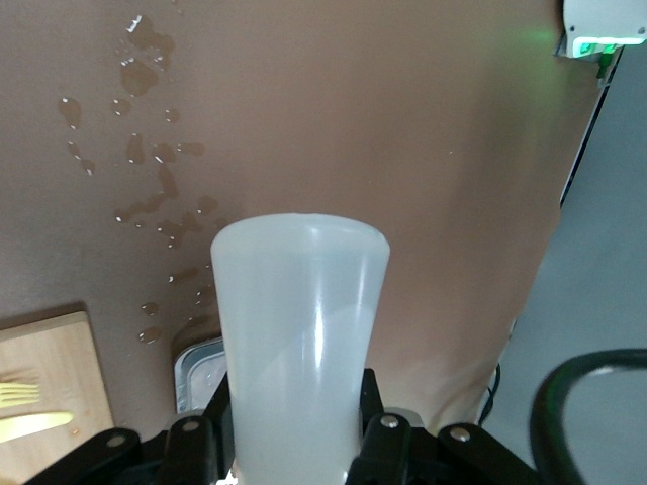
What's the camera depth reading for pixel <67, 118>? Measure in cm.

26.6

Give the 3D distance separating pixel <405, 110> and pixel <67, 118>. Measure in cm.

32.5

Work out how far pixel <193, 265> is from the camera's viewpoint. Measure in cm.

37.0

